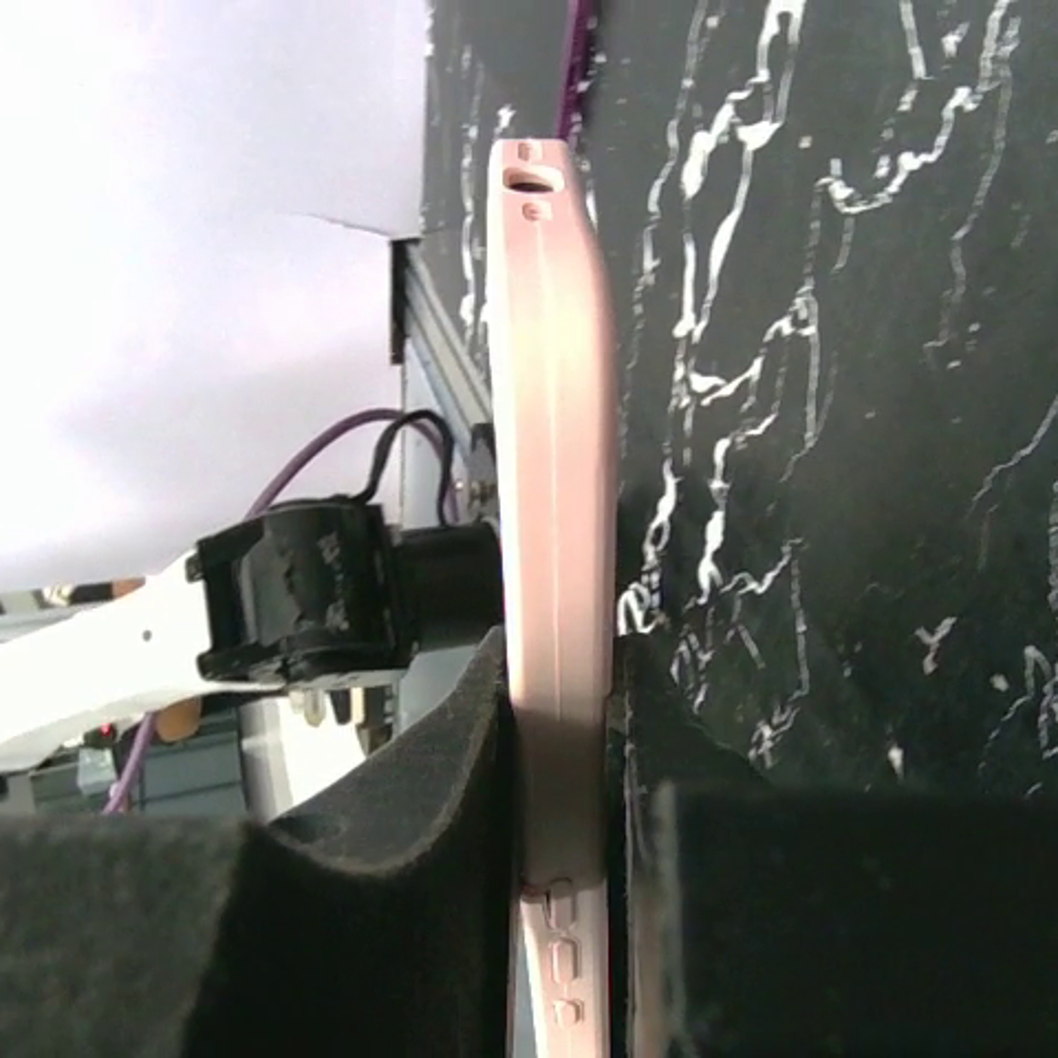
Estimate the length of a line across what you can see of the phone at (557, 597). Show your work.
Real span ≈ 1.1 cm
Edge pixels: (506, 600), (612, 595)
Apparent span = √((612 - 506)² + (600 - 595)²) = 106 px
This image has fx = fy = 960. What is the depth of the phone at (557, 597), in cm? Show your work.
Depth = focal length × real span / apparent span = 960 × 1.1 / 106 = 10.0 cm
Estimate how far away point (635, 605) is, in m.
0.367
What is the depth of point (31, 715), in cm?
46.6
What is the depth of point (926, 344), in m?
0.203
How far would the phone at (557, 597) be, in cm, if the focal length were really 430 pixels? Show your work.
Depth = focal length × real span / apparent span = 430 × 1.1 / 106 = 4.5 cm
